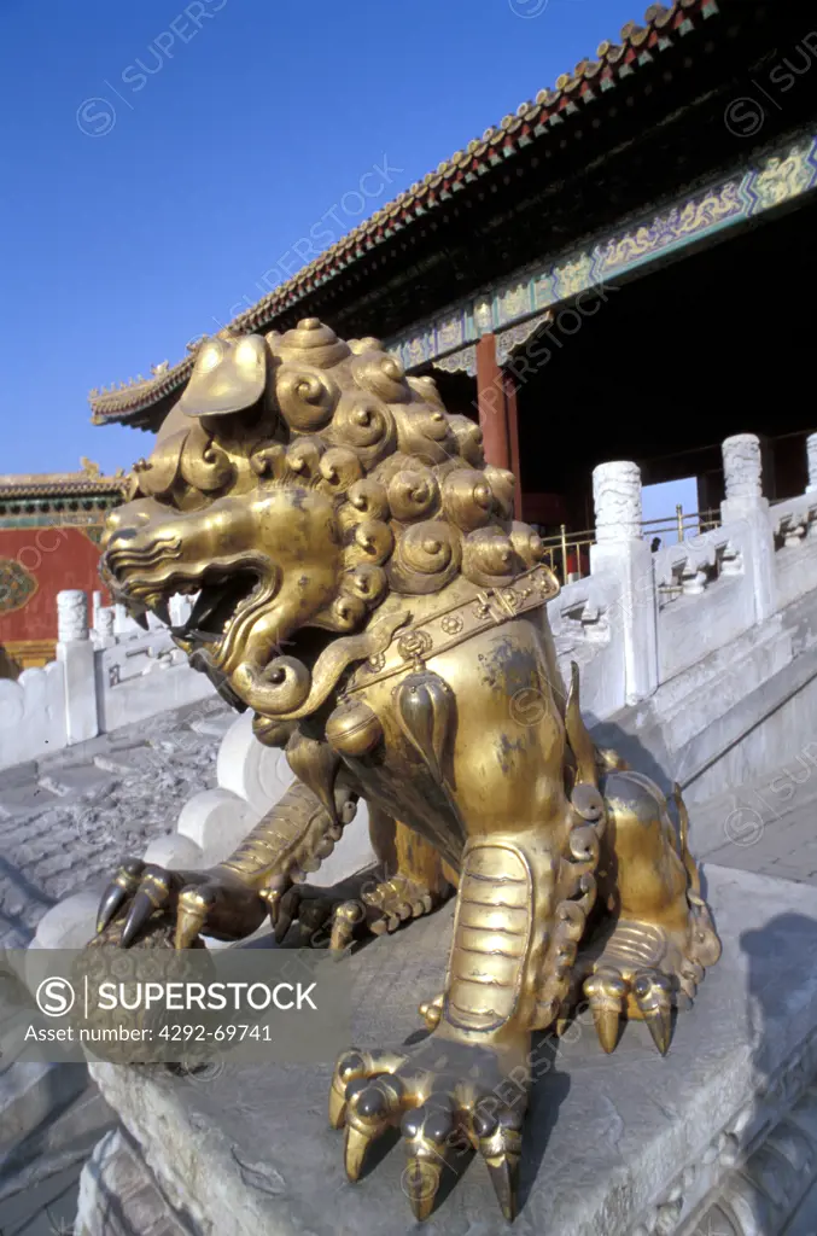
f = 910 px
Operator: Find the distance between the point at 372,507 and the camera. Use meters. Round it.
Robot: 1.75
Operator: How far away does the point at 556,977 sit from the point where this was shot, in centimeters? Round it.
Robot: 165
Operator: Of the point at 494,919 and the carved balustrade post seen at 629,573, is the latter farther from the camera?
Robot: Yep
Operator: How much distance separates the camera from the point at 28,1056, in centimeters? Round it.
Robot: 292
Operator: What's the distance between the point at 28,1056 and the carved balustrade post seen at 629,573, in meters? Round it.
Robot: 3.43
